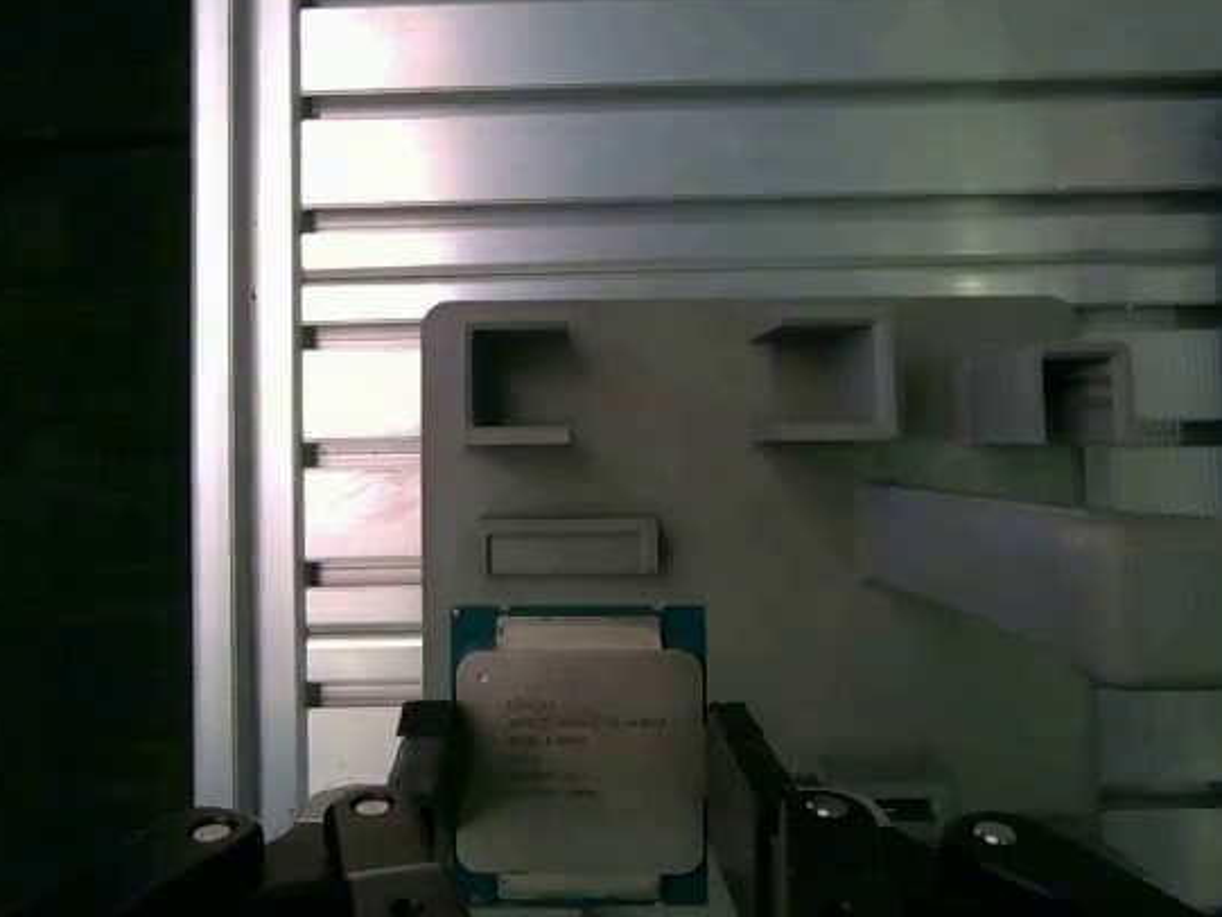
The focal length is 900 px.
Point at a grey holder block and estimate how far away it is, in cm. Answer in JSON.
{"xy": [1139, 595], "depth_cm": 15.3}
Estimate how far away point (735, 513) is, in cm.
29.3
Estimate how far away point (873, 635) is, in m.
0.290
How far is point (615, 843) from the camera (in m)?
0.151
